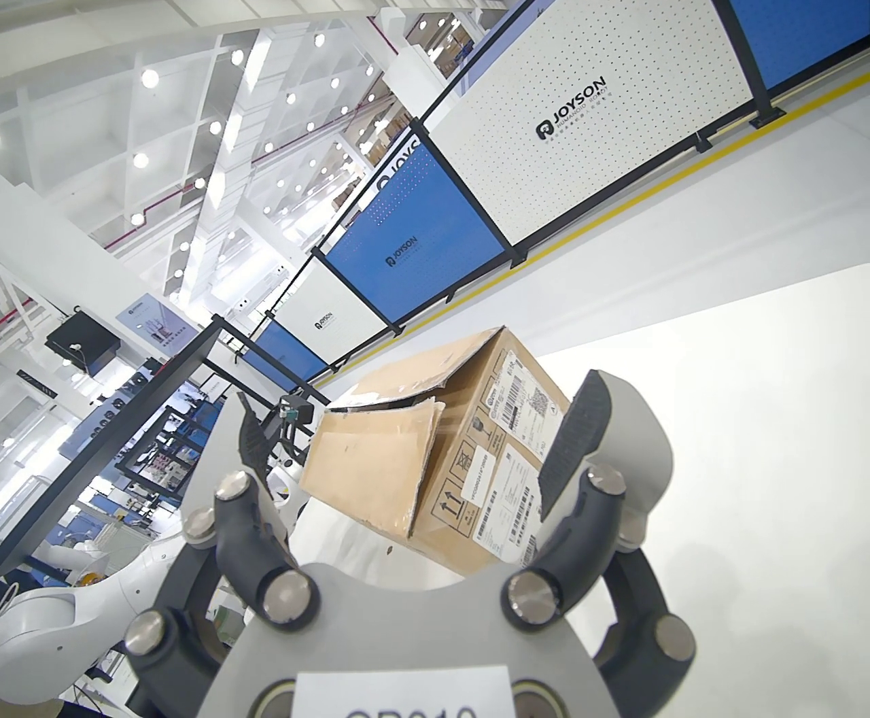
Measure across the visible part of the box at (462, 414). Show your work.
Real size ≈ 23.0 cm
Edges: (399, 542), (505, 328)
Size in pixels = √((505 − 399)² + (542 − 328)²) = 239 px
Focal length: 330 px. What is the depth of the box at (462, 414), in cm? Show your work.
Depth = focal length × real size / size in pixels = 330 × 23.0 / 239 = 31.8 cm
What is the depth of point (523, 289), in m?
2.081
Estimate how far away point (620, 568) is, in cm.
7.6
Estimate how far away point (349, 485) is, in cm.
36.5
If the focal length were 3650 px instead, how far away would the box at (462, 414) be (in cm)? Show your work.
Depth = focal length × real size / size in pixels = 3650 × 23.0 / 239 = 351.3 cm
